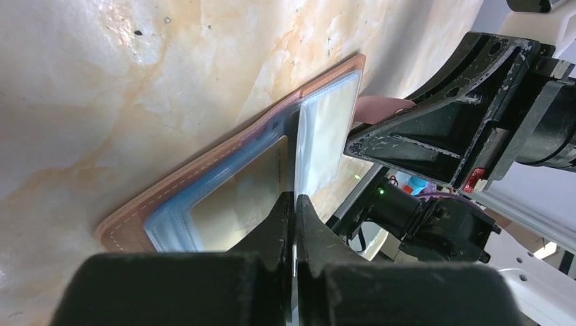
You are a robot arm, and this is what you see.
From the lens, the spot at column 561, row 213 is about 24.0 in away.
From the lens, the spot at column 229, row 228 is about 6.1 in away.
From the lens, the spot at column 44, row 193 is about 2.9 in away.
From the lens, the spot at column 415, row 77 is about 12.1 in away.
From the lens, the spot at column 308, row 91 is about 5.8 in away.
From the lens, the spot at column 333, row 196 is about 11.8 in away.
